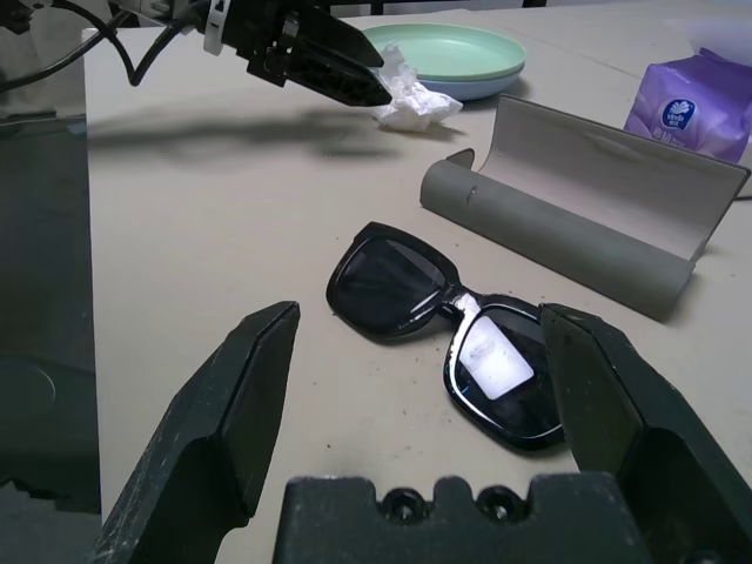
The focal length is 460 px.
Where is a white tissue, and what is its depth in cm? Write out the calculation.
Position in the image: (416, 106)
Opposite edges: (381, 125), (419, 82)
Size in the image = √((419 - 381)² + (125 - 82)²) = 57 px
Actual size ≈ 4.7 cm
Depth = focal length × actual size / size in the image = 460 × 4.7 / 57 = 37.9 cm
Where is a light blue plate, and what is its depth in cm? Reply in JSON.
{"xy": [468, 91], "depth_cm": 41.2}
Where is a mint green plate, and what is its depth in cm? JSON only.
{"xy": [448, 53], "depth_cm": 52.2}
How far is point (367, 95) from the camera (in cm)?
34.9
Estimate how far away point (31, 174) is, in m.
1.773
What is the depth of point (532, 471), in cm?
15.7
